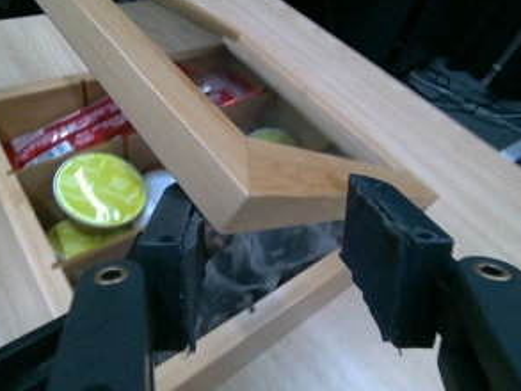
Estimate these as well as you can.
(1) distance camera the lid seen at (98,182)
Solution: It's roughly 23.0 cm from the lens.
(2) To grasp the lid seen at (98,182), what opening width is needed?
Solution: It's about 5.1 cm across.
